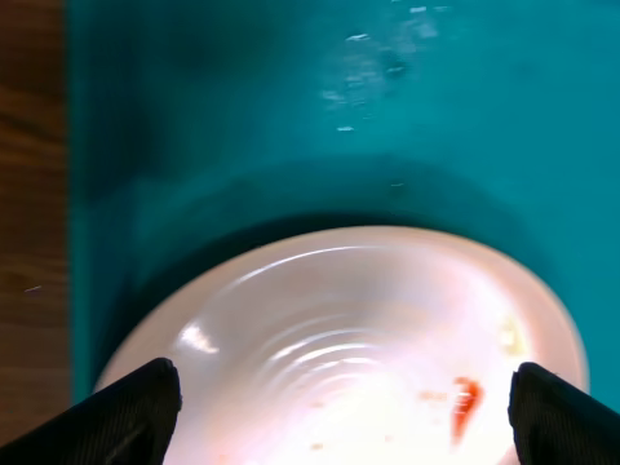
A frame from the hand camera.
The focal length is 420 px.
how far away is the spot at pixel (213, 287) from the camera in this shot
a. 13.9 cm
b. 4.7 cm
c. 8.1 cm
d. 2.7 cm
a
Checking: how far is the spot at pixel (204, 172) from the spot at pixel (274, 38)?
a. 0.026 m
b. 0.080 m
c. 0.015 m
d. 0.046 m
d
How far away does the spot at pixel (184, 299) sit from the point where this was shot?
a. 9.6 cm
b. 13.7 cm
b
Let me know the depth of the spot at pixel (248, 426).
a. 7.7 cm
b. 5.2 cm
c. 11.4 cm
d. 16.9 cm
d
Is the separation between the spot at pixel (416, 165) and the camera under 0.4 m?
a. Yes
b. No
a
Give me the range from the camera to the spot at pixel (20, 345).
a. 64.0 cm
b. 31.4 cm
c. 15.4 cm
c
